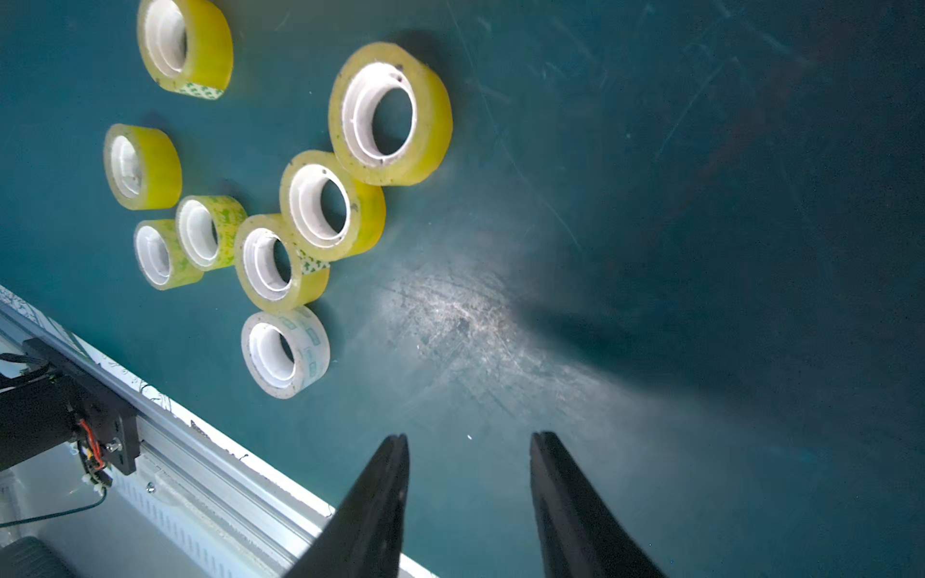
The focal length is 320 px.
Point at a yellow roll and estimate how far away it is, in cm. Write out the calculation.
Position in the image: (274, 294)
Opposite edges: (238, 229), (309, 301)
Span in pixels = √((309 - 238)² + (301 - 229)²) = 101 px
True span ≈ 5.1 cm
Distance from the camera = focal length × true span / span in pixels = 320 × 5.1 / 101 = 16.2 cm
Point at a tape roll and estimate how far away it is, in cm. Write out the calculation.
Position in the image: (380, 69)
Opposite edges: (328, 113), (451, 113)
Span in pixels = 451 - 328 = 123 px
True span ≈ 5.1 cm
Distance from the camera = focal length × true span / span in pixels = 320 × 5.1 / 123 = 13.3 cm
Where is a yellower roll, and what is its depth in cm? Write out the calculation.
Position in the image: (316, 167)
Opposite edges: (282, 177), (376, 243)
Span in pixels = √((376 - 282)² + (243 - 177)²) = 115 px
True span ≈ 5.1 cm
Distance from the camera = focal length × true span / span in pixels = 320 × 5.1 / 115 = 14.2 cm
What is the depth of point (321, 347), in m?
0.18
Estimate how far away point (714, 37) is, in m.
0.10
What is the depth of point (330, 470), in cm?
20.0
